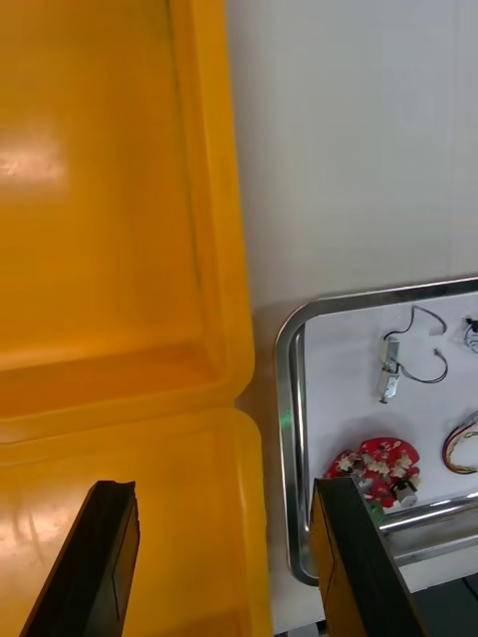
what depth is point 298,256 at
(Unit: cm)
29.2 centimetres
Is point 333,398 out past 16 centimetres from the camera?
Yes
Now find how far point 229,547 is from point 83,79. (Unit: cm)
37.7 centimetres
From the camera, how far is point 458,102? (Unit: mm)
289 millimetres
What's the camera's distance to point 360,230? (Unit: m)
0.297 metres
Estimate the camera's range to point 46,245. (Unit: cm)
25.5 centimetres
